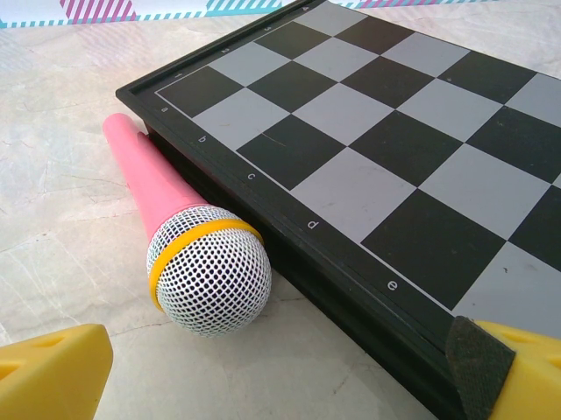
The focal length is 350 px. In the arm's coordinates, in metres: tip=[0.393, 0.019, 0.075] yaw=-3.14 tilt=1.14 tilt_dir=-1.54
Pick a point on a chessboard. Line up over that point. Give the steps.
Chessboard: at (368, 149)
Where the gripper would land: (292, 392)
Error right in the picture: about 0.041 m
Error up in the picture: about 0.099 m
Picture right, in the arm's axes = (cos(yaw), sin(yaw)) = (cos(-3.14), sin(-3.14)) = (-1.000, -0.002)
Picture up, in the arm's axes = (-sin(yaw), cos(yaw)) = (0.002, -1.000)
Move = error right * picture right + error up * picture up = 0.041 * (-1.000, -0.002) + 0.099 * (0.002, -1.000) = (-0.041, -0.099) m
Target = tip + move = (0.393, 0.019) + (-0.041, -0.099) = (0.352, -0.080) m
Distance to move = sqrt((-0.041)^2 + (-0.099)^2) = 0.107 m
Lined up already (within 0.02 m)? 0.107 >= 0.02, so no
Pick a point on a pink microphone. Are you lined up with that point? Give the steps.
Pink microphone: at (188, 254)
Where the gripper would land: (292, 392)
Error right in the picture: about -0.036 m
Error up in the picture: about 0.038 m
Picture right, in the arm's axes = (cos(yaw), sin(yaw)) = (cos(-3.14), sin(-3.14)) = (-1.000, -0.002)
Picture up, in the arm's axes = (-sin(yaw), cos(yaw)) = (0.002, -1.000)
Move = error right * picture right + error up * picture up = -0.036 * (-1.000, -0.002) + 0.038 * (0.002, -1.000) = (0.036, -0.038) m
Target = tip + move = (0.393, 0.019) + (0.036, -0.038) = (0.429, -0.019) m
Distance to move = sqrt(0.036^2 + (-0.038)^2) = 0.052 m
Lined up (within 0.02 m)? 0.052 >= 0.02, so no
